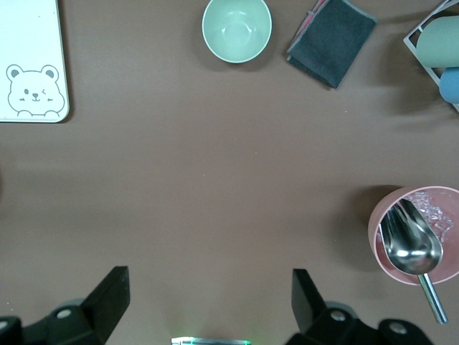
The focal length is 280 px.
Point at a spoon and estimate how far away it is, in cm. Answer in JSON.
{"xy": [413, 248], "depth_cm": 53.1}
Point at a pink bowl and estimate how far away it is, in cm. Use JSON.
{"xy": [443, 197], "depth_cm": 54.2}
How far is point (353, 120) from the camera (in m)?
0.553
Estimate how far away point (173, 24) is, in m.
0.524
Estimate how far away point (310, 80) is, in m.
0.539
